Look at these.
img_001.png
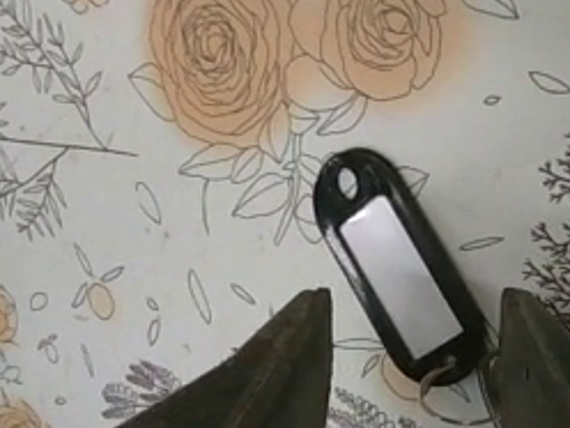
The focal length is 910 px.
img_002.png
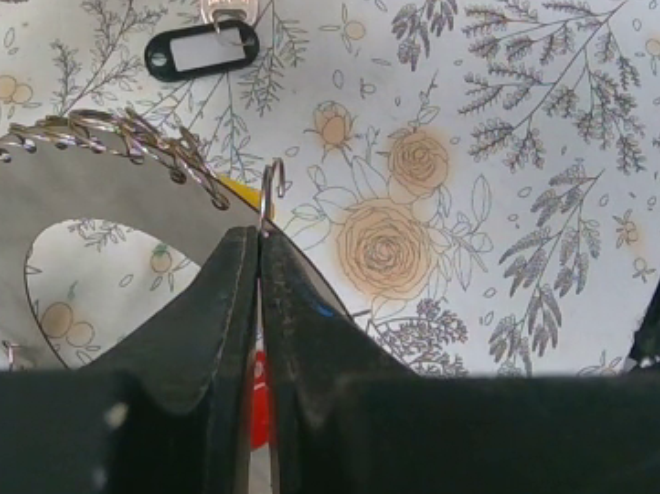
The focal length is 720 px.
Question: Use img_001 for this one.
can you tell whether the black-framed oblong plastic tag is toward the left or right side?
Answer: right

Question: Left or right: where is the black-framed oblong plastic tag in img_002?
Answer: left

